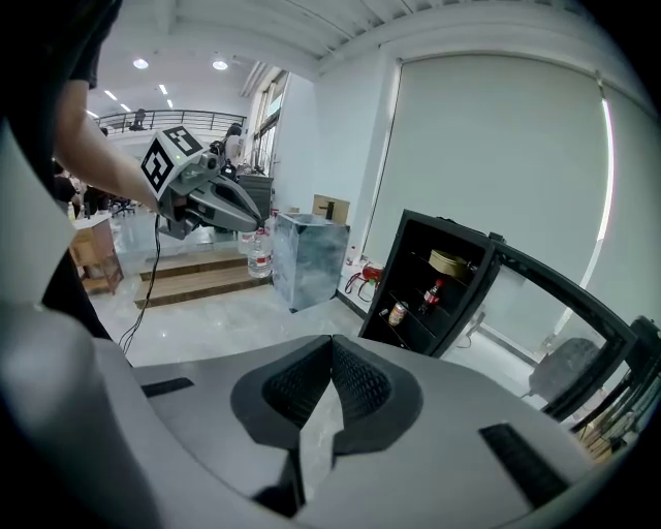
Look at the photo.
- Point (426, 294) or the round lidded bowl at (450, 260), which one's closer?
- Going with the round lidded bowl at (450, 260).
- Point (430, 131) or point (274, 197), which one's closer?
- Going with point (430, 131).
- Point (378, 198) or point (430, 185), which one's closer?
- Going with point (430, 185).
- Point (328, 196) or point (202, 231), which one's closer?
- Going with point (328, 196).
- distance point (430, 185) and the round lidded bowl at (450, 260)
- About 93 centimetres, straight-line.
